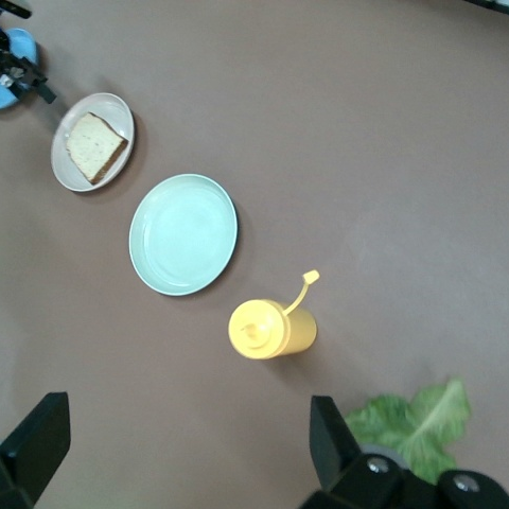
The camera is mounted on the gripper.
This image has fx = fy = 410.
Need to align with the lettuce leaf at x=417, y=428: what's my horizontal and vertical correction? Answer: The alignment correction needed for the lettuce leaf at x=417, y=428 in the gripper's own frame is 24.2 centimetres right and 17.7 centimetres down.
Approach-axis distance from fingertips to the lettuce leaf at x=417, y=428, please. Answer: The approach depth from the fingertips to the lettuce leaf at x=417, y=428 is about 29.0 centimetres.
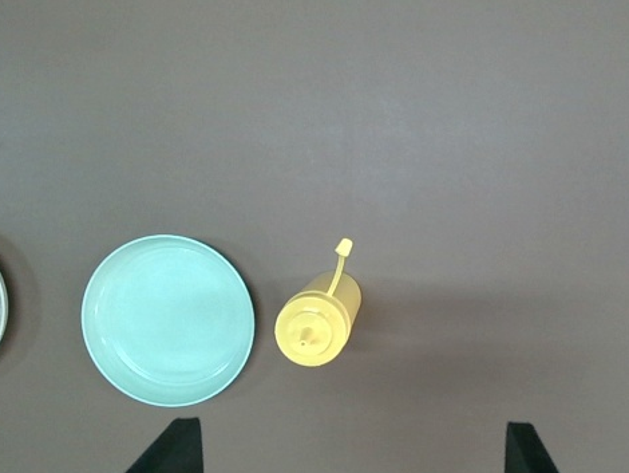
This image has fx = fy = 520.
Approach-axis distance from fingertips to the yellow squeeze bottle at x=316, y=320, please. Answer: The approach depth from the fingertips to the yellow squeeze bottle at x=316, y=320 is about 26.8 centimetres.
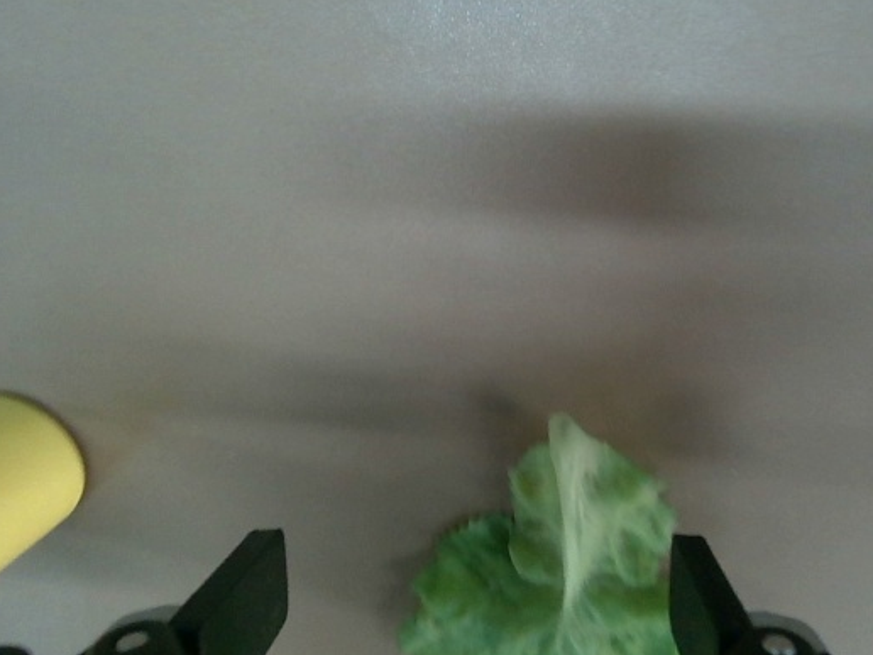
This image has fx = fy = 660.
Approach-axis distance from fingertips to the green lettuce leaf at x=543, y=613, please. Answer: The approach depth from the fingertips to the green lettuce leaf at x=543, y=613 is about 7.8 centimetres.
